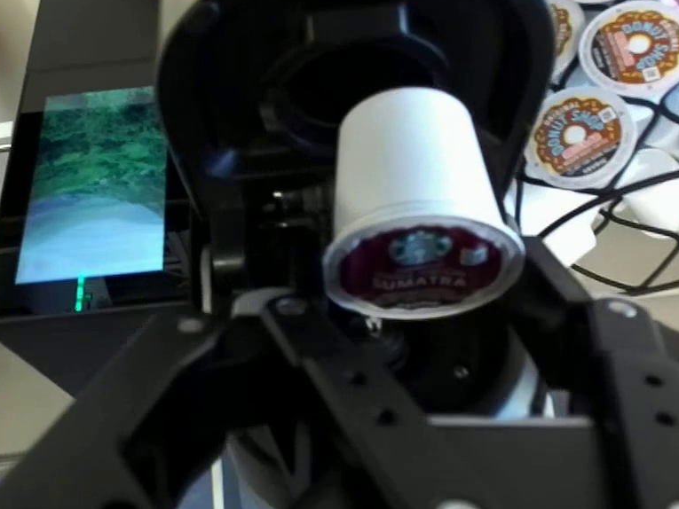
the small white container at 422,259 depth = 16 cm
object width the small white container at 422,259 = 4 cm
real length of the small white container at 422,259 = 6 cm
